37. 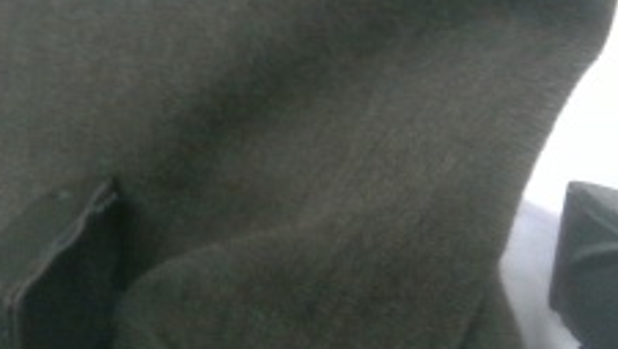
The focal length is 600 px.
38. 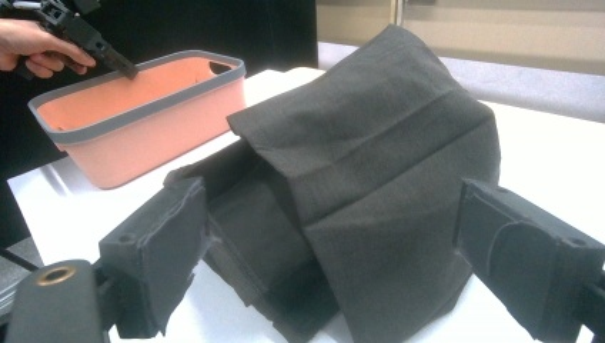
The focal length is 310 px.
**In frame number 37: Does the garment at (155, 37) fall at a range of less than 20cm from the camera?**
yes

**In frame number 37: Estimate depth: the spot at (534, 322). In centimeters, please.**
~9.9cm

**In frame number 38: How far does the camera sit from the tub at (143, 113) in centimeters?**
~37.1cm

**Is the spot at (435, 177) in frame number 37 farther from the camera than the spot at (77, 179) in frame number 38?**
no

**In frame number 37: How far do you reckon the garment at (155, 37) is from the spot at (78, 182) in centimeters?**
~3.0cm

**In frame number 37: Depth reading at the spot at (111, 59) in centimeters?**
~11.0cm

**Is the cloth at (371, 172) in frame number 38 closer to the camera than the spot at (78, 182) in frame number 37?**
no

